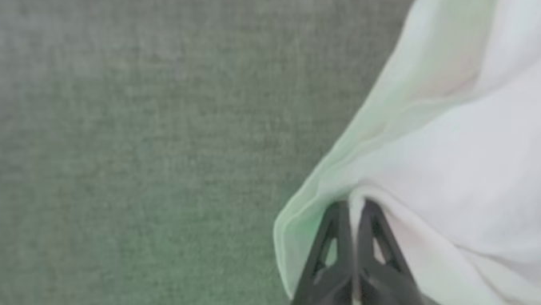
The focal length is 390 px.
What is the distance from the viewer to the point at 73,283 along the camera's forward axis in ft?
0.385

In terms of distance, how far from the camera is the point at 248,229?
110 mm

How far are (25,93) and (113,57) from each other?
0.91 inches

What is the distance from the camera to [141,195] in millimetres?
110

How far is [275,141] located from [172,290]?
0.169ft

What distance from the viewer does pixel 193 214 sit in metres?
0.110

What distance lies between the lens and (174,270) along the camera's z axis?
11.5cm

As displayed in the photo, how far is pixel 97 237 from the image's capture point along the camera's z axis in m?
0.113

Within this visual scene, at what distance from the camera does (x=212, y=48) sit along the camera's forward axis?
10.0cm

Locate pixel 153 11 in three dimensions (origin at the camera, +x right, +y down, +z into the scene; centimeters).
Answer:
(-2.7, -3.3, 9.9)

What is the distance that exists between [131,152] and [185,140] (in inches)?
0.54

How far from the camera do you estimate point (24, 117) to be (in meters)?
0.107

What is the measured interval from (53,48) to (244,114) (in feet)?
0.152

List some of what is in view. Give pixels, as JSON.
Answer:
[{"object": "white sleeve", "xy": [526, 180]}]

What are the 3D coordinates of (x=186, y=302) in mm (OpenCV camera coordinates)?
(-23, 42, 117)
